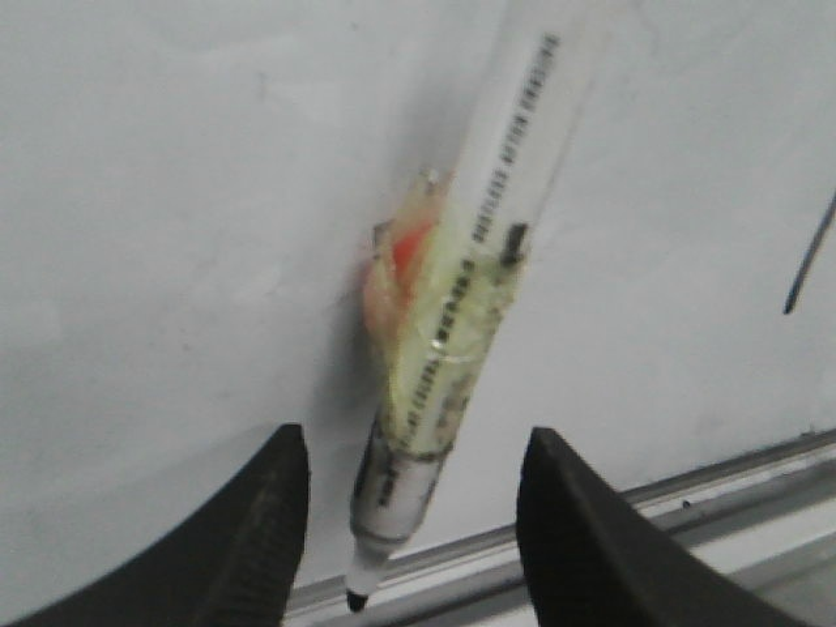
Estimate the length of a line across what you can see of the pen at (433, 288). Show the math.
True size ≈ 2.4 cm
Edge pixels: (371, 266), (503, 313)
Apparent size = √((503 − 371)² + (313 − 266)²) = 140 px
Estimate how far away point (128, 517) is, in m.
0.126
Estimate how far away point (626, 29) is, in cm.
11.5
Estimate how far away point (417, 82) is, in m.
0.105
